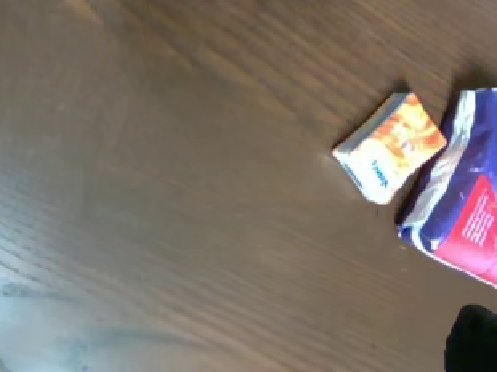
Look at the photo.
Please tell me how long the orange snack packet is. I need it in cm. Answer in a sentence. At its longest, the orange snack packet measures roughly 7.3cm.
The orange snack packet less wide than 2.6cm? No
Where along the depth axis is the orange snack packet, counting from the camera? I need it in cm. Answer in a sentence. The camera's distance to the orange snack packet comes out to 38.5cm.
